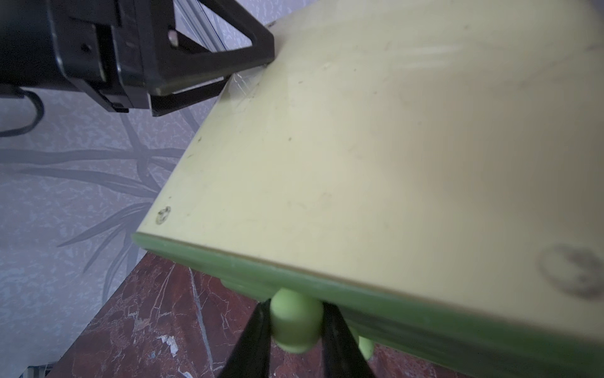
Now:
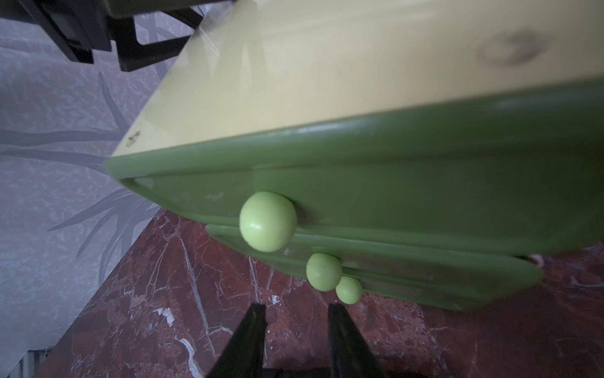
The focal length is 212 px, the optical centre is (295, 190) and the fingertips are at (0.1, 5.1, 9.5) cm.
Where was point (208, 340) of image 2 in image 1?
[212, 377]
